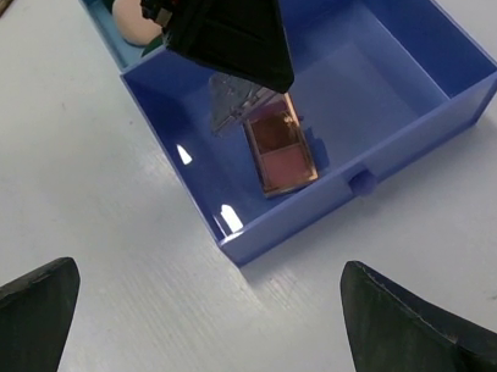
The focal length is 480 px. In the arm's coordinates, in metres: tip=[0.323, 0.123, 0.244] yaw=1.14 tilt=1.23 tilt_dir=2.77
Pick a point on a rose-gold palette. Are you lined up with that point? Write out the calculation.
Rose-gold palette: at (276, 134)
Going straight down, the gripper lands at: (274, 338)
Gap right in the picture ≈ 0.009 m
Gap up in the picture ≈ 0.163 m
Picture right, in the arm's axes = (cos(yaw), sin(yaw)) = (cos(1.14), sin(1.14)) = (0.418, 0.909)
Picture up, in the arm's axes = (-sin(yaw), cos(yaw)) = (-0.909, 0.418)
Move = gap right * picture right + gap up * picture up = 0.009 * (0.418, 0.909) + 0.163 * (-0.909, 0.418) = (-0.144, 0.076) m
New position = tip + move = (0.323, 0.123) + (-0.144, 0.076) = (0.179, 0.199) m
Distance to move = sqrt((-0.144)^2 + 0.076^2) = 0.163 m
Lined up (within 0.02 m)? 0.163 >= 0.02, so no
